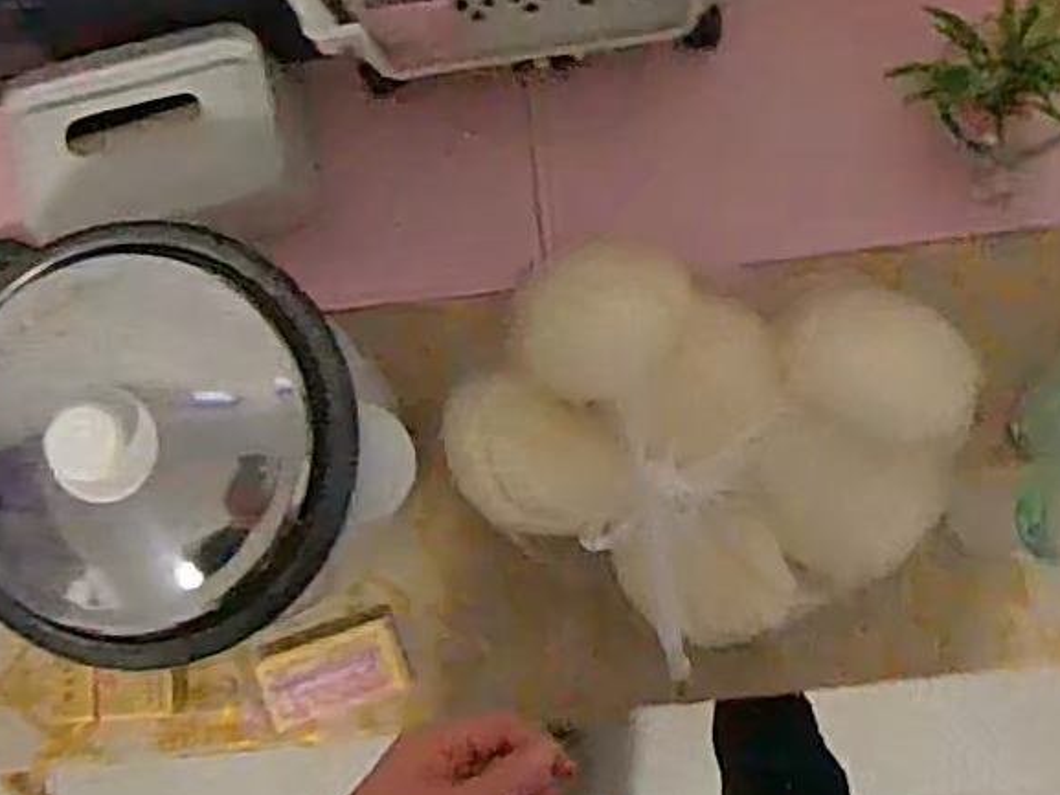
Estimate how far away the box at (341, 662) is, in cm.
74.9
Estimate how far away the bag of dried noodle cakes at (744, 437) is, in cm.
68.3
